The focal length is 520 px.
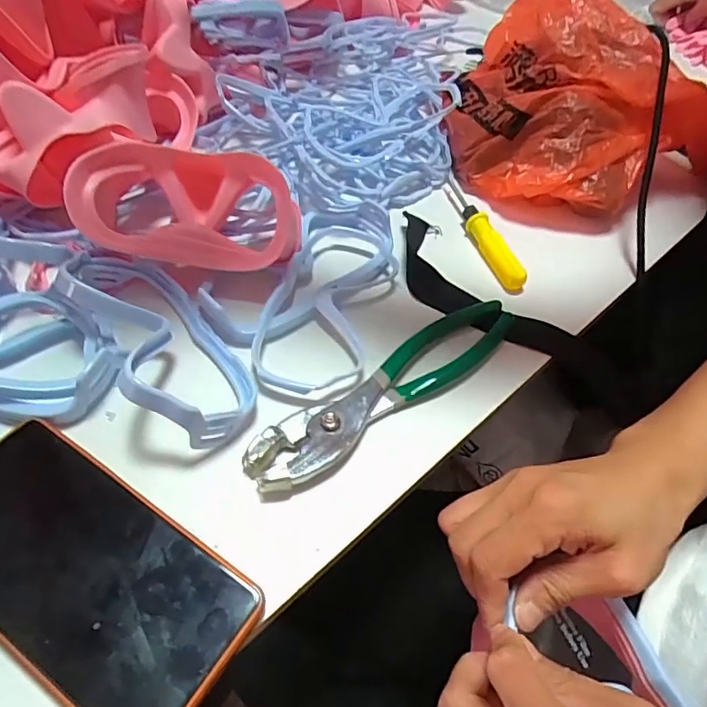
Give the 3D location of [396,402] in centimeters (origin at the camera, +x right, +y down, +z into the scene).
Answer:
(2.6, 2.9, 30.9)

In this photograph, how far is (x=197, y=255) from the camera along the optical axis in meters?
0.340

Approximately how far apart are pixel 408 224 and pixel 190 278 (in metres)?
0.175

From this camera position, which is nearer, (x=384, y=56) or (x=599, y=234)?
(x=599, y=234)

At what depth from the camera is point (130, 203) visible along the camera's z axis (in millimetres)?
401

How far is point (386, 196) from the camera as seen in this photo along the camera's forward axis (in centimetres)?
42.1

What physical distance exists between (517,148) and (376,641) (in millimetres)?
409

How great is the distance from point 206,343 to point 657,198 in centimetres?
42.2

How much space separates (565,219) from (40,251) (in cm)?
39.6

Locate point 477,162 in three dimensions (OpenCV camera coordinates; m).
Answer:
(0.106, -0.164, 0.443)

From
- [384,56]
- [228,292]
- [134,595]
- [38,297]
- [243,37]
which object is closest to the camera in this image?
[134,595]

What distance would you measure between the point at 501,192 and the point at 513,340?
152mm

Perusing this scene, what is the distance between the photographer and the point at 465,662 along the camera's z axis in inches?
9.63

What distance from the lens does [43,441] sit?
0.884 feet

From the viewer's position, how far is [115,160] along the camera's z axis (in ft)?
1.110

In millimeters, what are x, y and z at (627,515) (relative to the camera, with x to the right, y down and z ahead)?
(126, 74, 236)

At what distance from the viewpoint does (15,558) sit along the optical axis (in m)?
0.235

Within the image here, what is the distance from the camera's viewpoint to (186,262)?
13.43 inches

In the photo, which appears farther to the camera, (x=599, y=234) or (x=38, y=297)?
(x=599, y=234)

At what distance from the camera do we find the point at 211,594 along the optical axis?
0.765ft

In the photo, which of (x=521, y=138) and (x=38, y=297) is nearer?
(x=38, y=297)

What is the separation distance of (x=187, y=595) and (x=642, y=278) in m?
0.390

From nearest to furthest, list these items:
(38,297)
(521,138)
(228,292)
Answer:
(38,297), (228,292), (521,138)
